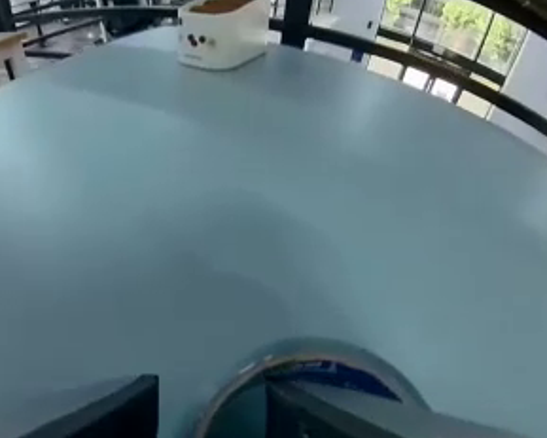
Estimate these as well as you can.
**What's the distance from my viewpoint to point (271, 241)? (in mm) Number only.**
195

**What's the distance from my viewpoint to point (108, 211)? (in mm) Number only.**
186

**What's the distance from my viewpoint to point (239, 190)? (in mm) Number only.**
225

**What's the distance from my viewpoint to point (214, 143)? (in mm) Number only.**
265

